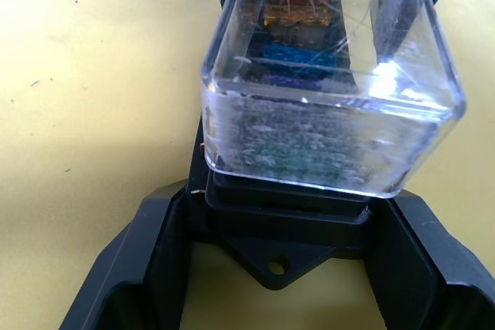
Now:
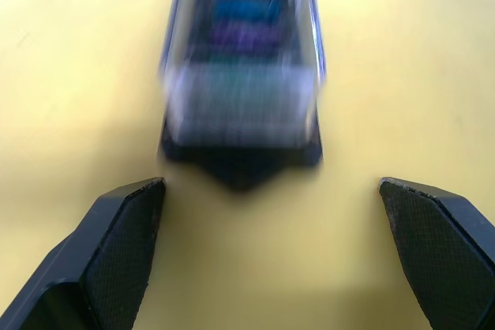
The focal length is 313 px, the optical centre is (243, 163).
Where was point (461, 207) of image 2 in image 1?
on the gripper
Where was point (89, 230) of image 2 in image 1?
on the gripper
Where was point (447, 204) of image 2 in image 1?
on the gripper
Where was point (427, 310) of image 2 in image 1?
on the gripper
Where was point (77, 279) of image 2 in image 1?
on the gripper
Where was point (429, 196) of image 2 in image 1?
on the gripper
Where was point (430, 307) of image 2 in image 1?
on the gripper
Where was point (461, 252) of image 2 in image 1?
on the gripper
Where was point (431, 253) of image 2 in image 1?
on the gripper
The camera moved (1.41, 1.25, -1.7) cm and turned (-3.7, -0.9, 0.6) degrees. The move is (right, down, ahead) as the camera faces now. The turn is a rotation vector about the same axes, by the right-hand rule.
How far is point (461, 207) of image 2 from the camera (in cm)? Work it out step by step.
Same point in image 1: it moves with the camera, so can't triangulate
Estimated depth: about 7.0 cm
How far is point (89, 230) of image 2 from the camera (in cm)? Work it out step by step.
Same point in image 1: it moves with the camera, so can't triangulate
Estimated depth: about 6.4 cm
